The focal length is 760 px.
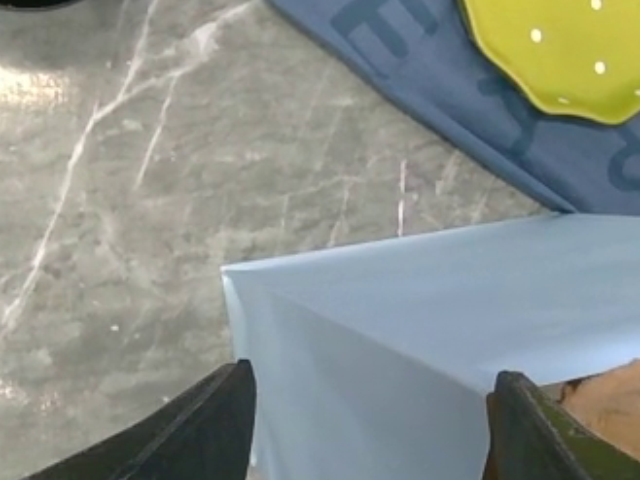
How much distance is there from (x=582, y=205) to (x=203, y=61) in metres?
0.24

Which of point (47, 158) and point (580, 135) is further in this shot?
point (580, 135)

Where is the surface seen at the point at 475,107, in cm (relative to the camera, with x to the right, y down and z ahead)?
(8.9, -7.5, 43.1)

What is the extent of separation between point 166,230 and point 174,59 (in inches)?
3.29

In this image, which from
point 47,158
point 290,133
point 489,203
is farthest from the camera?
point 489,203

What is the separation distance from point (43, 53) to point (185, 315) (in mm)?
139

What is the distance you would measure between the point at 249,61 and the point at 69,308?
151 millimetres

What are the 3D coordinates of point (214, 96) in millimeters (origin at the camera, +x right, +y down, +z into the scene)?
(-51, -71, 393)

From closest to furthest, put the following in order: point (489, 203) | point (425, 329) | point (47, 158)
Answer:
point (425, 329)
point (47, 158)
point (489, 203)

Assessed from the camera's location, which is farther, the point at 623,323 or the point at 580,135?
the point at 580,135

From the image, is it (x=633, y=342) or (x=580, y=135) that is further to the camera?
(x=580, y=135)

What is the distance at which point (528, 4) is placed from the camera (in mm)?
435

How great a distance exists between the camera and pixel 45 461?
0.38 meters

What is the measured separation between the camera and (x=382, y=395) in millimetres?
199

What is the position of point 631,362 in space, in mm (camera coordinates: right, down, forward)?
(68, 27, 158)

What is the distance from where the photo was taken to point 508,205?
0.45 meters

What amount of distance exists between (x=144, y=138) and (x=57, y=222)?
57 millimetres

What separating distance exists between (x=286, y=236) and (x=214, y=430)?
0.29m

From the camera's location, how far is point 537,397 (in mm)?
120

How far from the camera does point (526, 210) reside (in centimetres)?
45.2

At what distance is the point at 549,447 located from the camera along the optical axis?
0.10 m

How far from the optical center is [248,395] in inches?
5.71

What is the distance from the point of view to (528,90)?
42.4 cm
